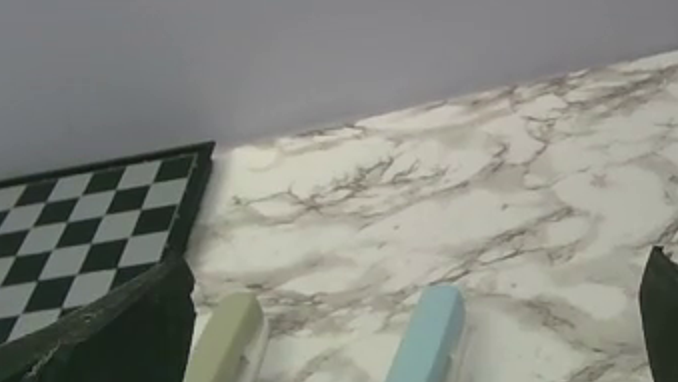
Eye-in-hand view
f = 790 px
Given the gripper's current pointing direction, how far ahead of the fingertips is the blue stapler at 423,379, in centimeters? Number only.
12.6

